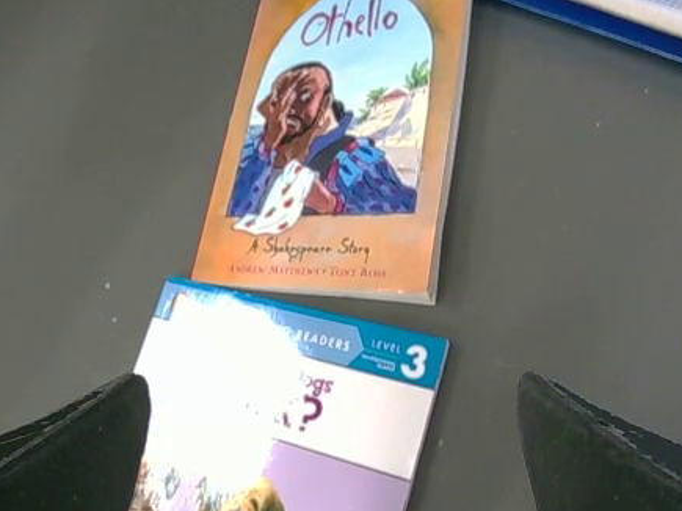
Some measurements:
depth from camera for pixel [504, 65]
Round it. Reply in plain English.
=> It's roughly 32 centimetres from the lens.
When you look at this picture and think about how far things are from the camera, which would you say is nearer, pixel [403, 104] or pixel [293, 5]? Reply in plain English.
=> Pixel [403, 104], by the look of it.
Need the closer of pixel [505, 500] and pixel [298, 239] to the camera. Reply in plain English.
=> Pixel [505, 500] is closer.
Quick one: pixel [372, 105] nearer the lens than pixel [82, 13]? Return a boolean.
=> True
